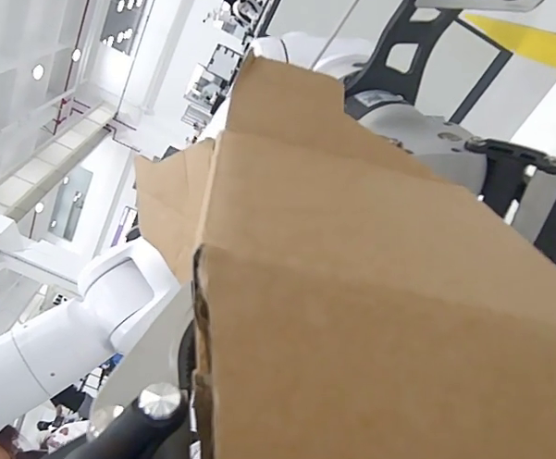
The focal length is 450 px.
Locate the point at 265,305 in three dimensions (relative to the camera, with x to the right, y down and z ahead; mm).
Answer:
(-2, 12, 70)

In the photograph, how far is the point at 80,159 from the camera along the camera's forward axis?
5.741 meters

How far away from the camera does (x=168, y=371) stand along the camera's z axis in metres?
0.088

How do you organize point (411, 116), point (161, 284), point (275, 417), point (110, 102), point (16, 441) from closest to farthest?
point (275, 417) < point (411, 116) < point (161, 284) < point (16, 441) < point (110, 102)

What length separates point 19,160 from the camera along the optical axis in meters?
5.595

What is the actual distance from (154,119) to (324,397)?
20.455ft

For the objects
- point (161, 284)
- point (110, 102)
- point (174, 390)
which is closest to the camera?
point (174, 390)

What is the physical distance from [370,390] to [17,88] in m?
6.387

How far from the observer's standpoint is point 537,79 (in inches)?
50.09

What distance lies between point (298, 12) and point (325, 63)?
125.7 cm

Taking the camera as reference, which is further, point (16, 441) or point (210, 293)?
point (16, 441)

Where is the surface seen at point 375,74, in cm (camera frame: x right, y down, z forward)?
(5.5, -9.0, 26.4)

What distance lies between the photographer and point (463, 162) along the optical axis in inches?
8.43

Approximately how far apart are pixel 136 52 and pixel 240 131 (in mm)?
6500

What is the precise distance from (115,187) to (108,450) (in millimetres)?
5957

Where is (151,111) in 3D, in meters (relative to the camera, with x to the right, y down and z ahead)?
(-1.734, -1.631, 5.925)

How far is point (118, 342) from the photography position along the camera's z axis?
0.412 m

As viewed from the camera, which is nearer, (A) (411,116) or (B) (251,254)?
(B) (251,254)

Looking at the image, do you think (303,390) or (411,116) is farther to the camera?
(411,116)

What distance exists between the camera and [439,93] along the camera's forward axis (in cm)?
149.5

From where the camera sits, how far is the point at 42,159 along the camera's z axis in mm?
5633

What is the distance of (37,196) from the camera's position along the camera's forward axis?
5.388 metres

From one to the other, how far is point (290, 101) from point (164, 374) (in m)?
0.084
